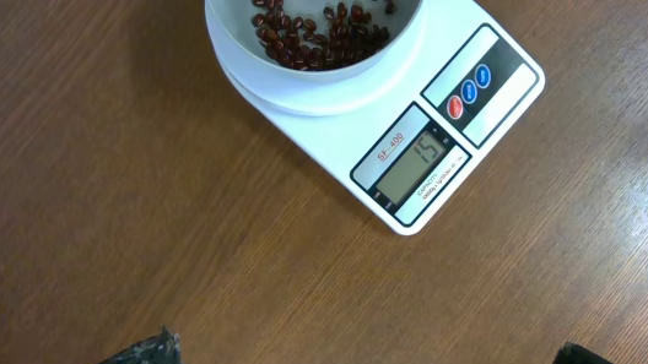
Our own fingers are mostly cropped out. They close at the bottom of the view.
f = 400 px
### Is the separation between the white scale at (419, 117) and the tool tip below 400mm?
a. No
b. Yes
b

